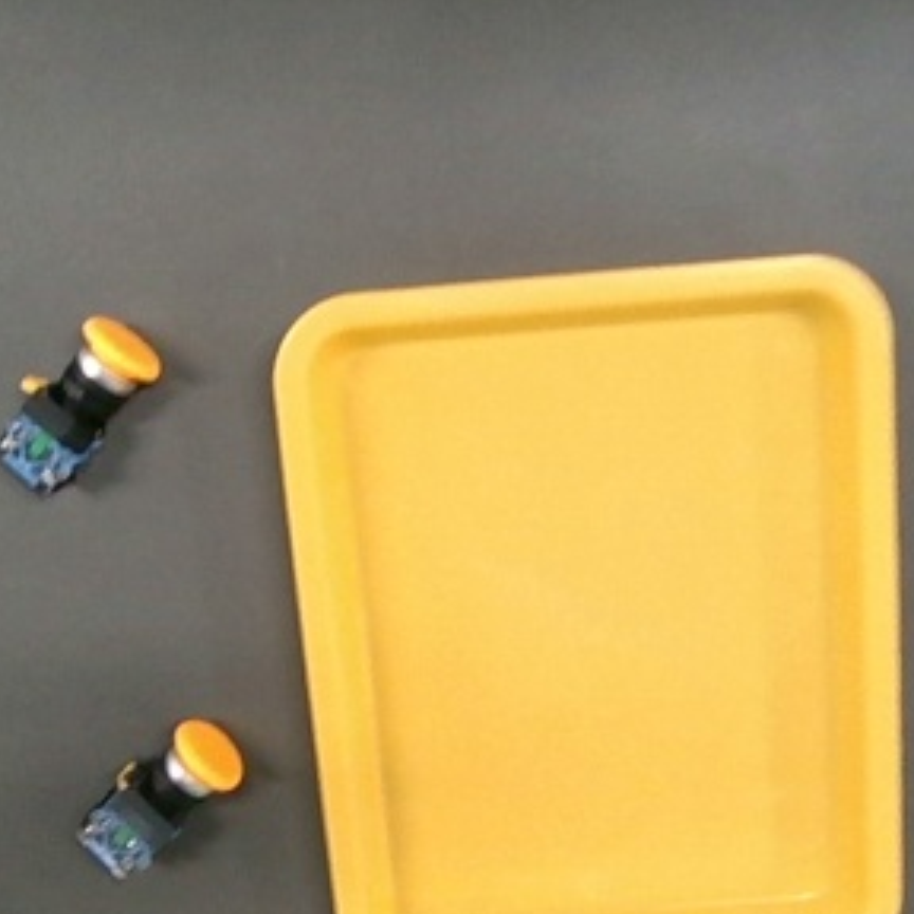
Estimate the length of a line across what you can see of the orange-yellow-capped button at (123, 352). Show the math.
Real size ~ 3.9 cm
Edges: (83, 326), (160, 377)
Apparent size = sqrt((160 - 83)**2 + (377 - 326)**2) = 92 px
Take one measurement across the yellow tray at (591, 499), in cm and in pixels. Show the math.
Real size ~ 26.7 cm
Edges: (307, 654), (895, 605)
Apparent size = sqrt((895 - 307)**2 + (654 - 605)**2) = 590 px
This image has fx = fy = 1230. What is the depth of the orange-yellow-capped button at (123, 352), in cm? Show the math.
Depth = focal length * real size / apparent size = 1230 * 3.9 / 92 = 52.1 cm
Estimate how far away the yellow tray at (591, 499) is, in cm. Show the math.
Depth = focal length * real size / apparent size = 1230 * 26.7 / 590 = 55.7 cm
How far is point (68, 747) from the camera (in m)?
0.61
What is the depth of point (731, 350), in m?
0.55
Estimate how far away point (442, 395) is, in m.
0.56
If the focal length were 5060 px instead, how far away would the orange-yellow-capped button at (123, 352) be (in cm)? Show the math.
Depth = focal length * real size / apparent size = 5060 * 3.9 / 92 = 214.5 cm
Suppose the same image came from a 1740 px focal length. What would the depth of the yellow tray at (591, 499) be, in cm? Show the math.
Depth = focal length * real size / apparent size = 1740 * 26.7 / 590 = 78.7 cm
